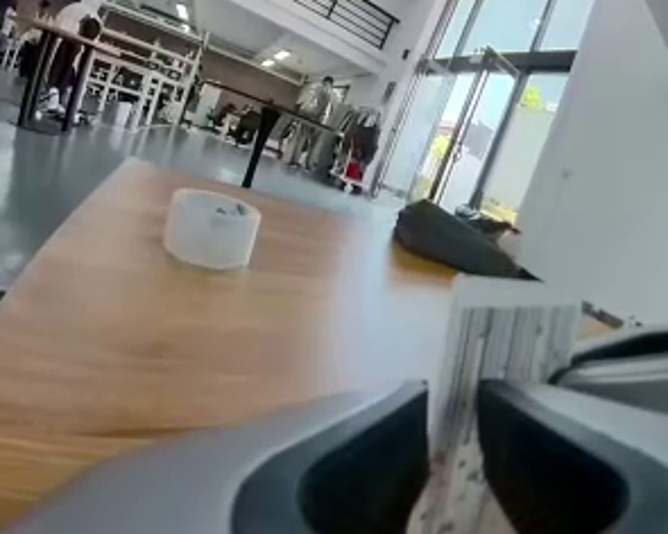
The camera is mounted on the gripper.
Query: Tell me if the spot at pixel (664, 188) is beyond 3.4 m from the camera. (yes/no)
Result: No.
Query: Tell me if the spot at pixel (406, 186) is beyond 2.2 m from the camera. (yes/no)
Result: Yes.
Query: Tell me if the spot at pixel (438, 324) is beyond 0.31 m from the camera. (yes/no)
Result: Yes.
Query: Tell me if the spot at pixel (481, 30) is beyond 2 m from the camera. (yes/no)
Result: Yes.
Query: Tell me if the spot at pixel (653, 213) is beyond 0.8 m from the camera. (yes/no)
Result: Yes.
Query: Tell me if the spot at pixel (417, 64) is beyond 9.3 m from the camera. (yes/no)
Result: No.
